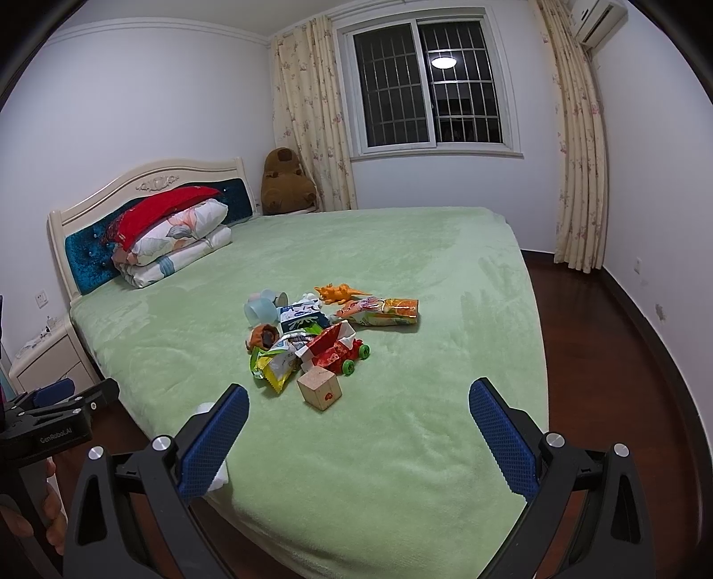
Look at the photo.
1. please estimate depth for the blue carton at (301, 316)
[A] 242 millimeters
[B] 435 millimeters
B
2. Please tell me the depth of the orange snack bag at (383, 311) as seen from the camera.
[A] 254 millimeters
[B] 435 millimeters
B
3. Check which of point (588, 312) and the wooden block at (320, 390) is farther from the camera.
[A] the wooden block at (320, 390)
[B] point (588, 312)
B
